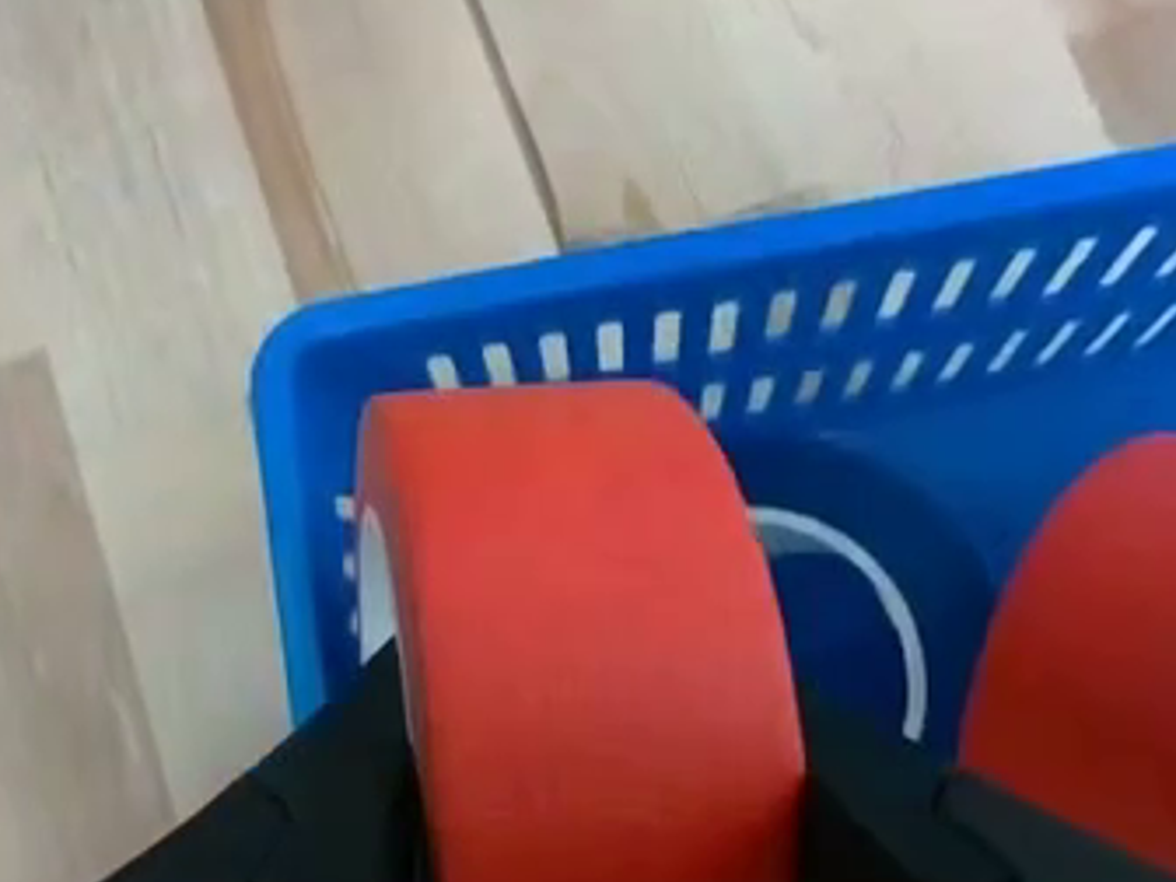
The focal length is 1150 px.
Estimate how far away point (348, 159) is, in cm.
19.4
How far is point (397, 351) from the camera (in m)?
0.132
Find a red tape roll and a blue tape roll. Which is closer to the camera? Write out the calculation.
Red tape roll: at (565, 568), depth ≈ 7.9 cm
Blue tape roll: at (883, 586), depth ≈ 17.1 cm
Comparison: 7.9 < 17.1
Closer to the camera: red tape roll
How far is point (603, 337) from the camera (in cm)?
13.8
